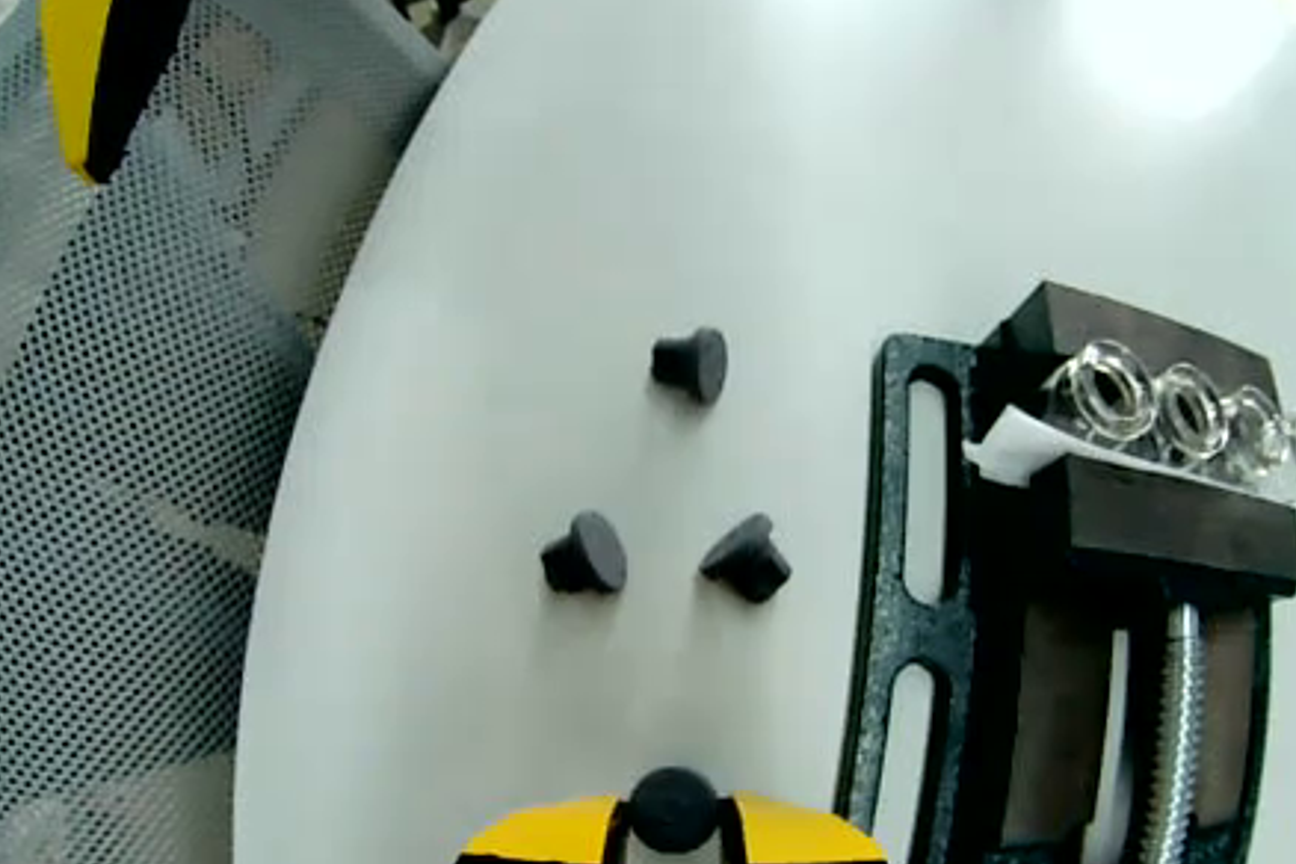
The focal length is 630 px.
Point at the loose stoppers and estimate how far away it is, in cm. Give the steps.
Position in the image: (584, 551)
Opposite edges: (542, 551), (622, 551)
Apparent span = 622 - 542 = 80 px
True span ≈ 1.8 cm
Depth = focal length × true span / apparent span = 630 × 1.8 / 80 = 14.2 cm
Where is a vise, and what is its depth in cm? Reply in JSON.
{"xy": [1102, 608], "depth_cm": 11.0}
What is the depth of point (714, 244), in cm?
17.1
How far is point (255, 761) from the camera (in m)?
0.138
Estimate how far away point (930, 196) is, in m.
0.173
